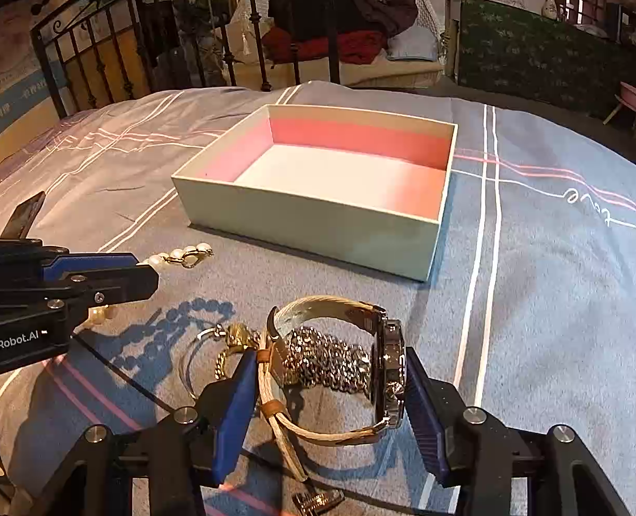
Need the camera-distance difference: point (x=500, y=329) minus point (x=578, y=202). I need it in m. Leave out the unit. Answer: -0.070
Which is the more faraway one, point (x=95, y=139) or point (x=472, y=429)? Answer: point (x=95, y=139)
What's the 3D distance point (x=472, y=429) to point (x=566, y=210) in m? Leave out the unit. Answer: 0.267
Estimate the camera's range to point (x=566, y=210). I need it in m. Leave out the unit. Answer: 0.228
